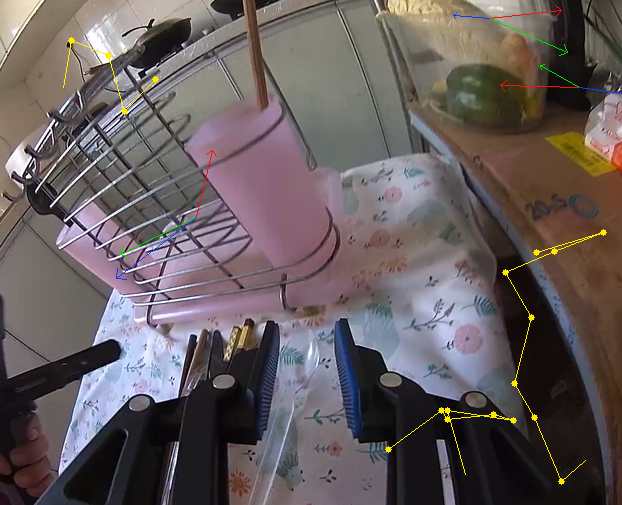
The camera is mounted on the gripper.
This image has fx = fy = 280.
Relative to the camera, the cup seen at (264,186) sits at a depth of 0.155 m.
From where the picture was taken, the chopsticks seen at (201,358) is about 0.243 m away.
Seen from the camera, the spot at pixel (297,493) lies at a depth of 0.142 m.
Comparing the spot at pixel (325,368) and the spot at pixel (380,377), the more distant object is the spot at pixel (325,368).
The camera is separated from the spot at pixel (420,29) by 0.259 m.
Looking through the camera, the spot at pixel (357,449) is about 0.151 m away.
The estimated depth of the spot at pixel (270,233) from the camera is 0.187 m.
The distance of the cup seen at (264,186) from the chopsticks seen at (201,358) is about 0.184 m.
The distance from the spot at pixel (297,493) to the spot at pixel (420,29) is 0.498 m.
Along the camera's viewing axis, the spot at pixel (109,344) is 0.183 m out.
